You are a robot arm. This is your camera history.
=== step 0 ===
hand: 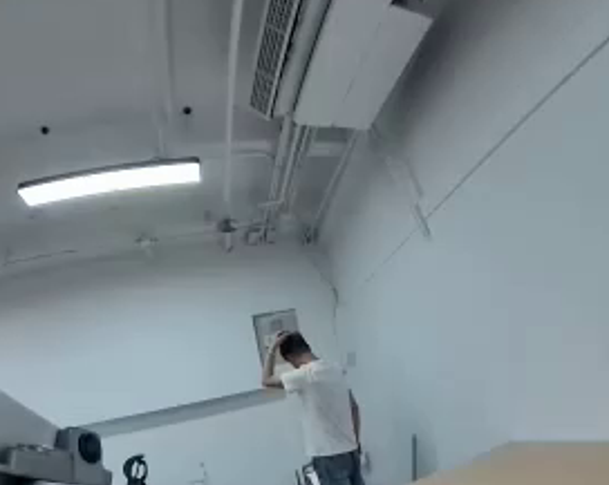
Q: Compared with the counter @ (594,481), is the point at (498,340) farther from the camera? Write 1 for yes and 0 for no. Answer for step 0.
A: 1
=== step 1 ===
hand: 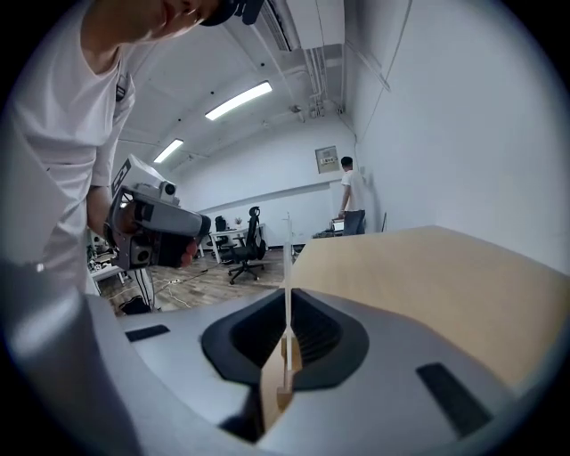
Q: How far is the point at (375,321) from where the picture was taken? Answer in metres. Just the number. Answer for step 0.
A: 2.75
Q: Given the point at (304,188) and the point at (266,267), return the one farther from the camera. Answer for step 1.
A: point at (304,188)
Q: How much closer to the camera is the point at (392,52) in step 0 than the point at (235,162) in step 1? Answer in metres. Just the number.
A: 1.54
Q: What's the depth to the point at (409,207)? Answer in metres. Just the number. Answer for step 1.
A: 1.07
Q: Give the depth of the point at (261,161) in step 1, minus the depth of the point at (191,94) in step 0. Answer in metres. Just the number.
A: 0.62
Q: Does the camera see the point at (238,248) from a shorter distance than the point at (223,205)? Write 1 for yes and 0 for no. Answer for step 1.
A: 1
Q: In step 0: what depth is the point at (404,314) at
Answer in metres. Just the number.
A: 2.30
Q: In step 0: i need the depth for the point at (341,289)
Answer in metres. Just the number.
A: 3.40
